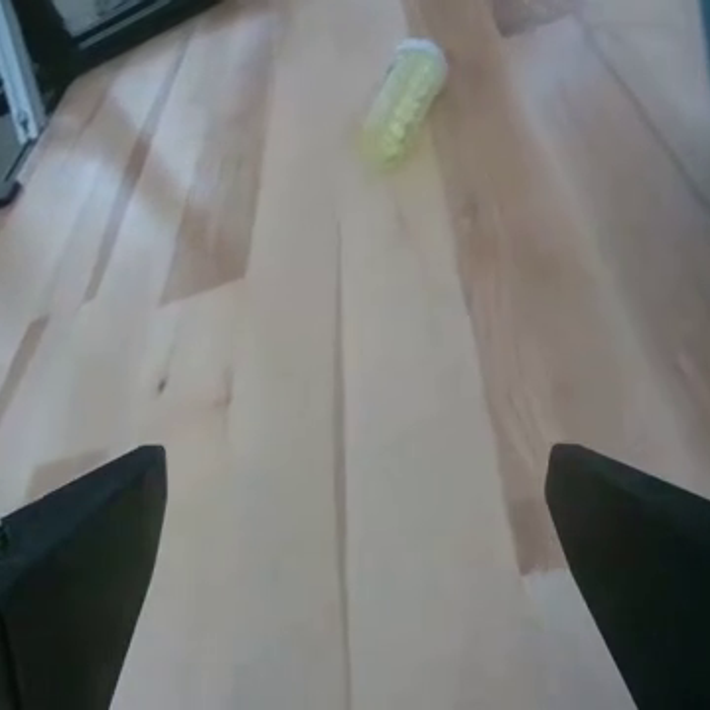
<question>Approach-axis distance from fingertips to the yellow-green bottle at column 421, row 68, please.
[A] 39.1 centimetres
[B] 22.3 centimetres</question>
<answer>[B] 22.3 centimetres</answer>
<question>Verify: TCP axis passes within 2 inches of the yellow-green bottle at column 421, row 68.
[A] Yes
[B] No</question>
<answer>[B] No</answer>
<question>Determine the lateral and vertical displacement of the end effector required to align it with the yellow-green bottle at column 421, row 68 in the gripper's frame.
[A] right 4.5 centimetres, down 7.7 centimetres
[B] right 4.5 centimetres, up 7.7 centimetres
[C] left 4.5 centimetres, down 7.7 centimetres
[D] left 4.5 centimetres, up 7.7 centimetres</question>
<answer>[B] right 4.5 centimetres, up 7.7 centimetres</answer>
